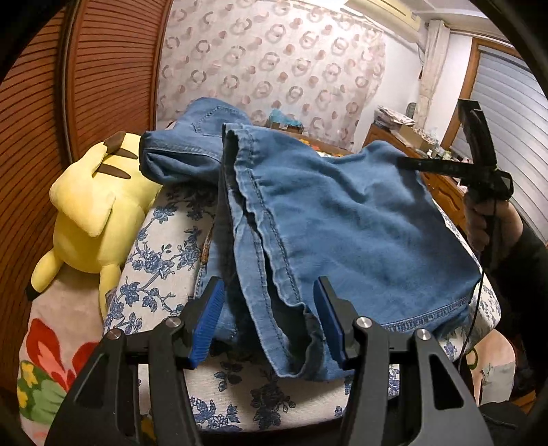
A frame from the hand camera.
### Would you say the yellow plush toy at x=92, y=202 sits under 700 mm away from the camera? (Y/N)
Y

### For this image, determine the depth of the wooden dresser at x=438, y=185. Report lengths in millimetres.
Roughly 1195 mm

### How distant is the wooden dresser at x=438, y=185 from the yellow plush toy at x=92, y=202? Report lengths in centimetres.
Roughly 186.3 cm

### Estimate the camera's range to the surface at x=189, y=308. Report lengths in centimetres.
Roughly 8.4 cm

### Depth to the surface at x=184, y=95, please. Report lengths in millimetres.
Roughly 1623 mm

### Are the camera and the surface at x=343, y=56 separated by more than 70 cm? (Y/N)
Y

